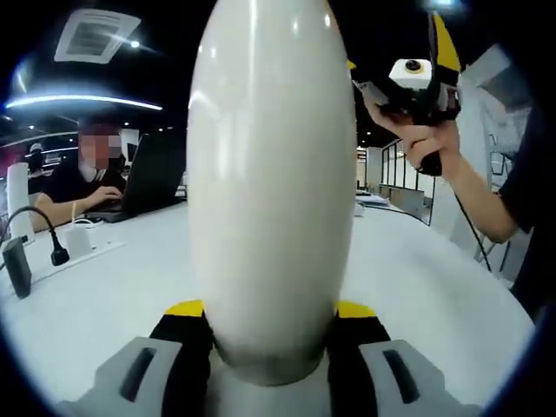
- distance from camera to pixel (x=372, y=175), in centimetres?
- About 478.5 centimetres.
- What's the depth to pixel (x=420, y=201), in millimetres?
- About 2718 millimetres.
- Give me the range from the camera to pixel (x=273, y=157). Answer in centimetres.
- About 4.8 centimetres.
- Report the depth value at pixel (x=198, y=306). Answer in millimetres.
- About 86 millimetres.
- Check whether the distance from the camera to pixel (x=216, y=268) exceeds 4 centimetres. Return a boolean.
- True
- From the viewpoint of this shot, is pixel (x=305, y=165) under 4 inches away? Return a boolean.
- True
